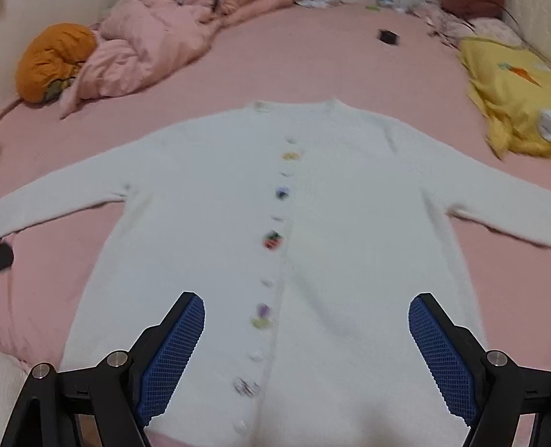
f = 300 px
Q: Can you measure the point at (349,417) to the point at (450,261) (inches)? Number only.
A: 8.7
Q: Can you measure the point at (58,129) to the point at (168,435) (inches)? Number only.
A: 30.0
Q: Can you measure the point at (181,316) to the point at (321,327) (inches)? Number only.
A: 9.0
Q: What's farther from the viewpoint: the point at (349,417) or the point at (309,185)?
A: point at (309,185)
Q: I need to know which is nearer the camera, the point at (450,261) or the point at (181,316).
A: point at (181,316)
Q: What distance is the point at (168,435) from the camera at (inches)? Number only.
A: 9.2
